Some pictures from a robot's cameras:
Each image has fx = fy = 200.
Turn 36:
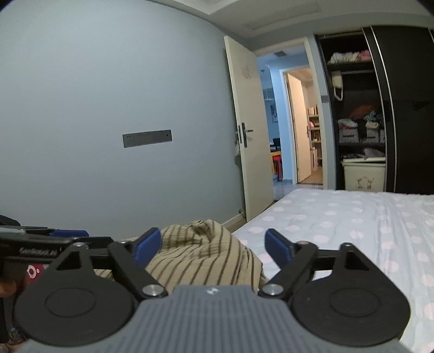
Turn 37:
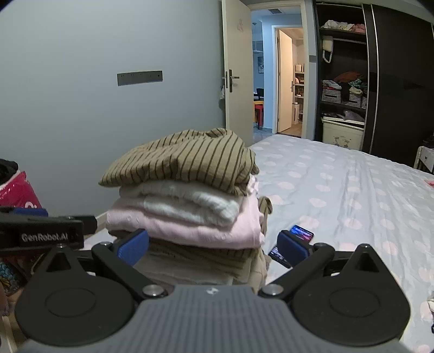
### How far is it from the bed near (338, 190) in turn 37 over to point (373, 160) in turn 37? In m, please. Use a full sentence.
Measured in 3D, the distance from the bed near (338, 190) in turn 37 to point (373, 160) in turn 37 is 0.74m.

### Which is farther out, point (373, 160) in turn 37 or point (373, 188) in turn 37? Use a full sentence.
Checking point (373, 160) in turn 37 against point (373, 188) in turn 37, the farther from the camera turns out to be point (373, 160) in turn 37.

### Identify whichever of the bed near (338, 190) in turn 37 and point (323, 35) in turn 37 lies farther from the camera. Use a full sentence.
Between the bed near (338, 190) in turn 37 and point (323, 35) in turn 37, the object deeper in the scene is point (323, 35) in turn 37.

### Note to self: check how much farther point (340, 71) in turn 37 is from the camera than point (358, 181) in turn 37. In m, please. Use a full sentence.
The range offset of point (340, 71) in turn 37 beyond point (358, 181) in turn 37 is 1.21m.

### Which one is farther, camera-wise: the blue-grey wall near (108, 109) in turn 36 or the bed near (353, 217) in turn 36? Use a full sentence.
Checking the blue-grey wall near (108, 109) in turn 36 against the bed near (353, 217) in turn 36, the farther from the camera turns out to be the blue-grey wall.

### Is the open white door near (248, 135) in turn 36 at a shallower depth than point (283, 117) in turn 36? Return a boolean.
true

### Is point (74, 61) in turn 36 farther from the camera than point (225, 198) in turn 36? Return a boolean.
false

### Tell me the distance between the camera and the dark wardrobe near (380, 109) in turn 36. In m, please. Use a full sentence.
The distance from the camera to the dark wardrobe near (380, 109) in turn 36 comes out to 1.82m.

